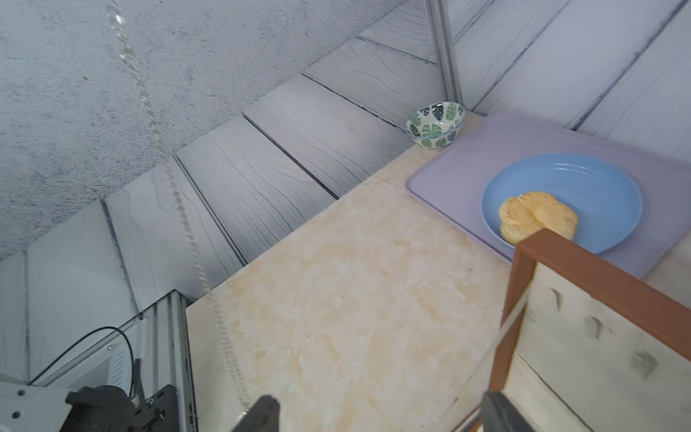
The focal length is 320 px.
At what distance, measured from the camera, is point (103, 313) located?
0.629 m

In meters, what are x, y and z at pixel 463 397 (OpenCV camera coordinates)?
(0.130, 0.184, 0.338)

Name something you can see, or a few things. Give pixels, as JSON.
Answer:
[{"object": "chain", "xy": [155, 128]}]

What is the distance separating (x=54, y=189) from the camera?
53.0 centimetres

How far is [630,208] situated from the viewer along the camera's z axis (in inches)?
14.86

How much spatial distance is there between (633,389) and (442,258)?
0.996ft

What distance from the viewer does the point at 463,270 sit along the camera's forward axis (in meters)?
0.436

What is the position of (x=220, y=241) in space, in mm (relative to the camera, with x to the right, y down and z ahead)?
(-241, 48, 664)

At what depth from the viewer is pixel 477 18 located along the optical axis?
1.918 feet

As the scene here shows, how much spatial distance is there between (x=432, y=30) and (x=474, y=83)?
0.448ft

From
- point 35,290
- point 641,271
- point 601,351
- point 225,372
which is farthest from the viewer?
point 35,290

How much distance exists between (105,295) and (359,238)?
46.2 cm

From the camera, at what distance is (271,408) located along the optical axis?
8.7 centimetres

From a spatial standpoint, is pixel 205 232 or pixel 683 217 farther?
pixel 205 232

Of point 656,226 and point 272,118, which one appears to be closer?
point 656,226

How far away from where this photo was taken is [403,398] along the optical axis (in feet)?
1.195

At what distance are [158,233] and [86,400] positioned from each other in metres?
0.313

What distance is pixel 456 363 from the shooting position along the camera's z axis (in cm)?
36.3
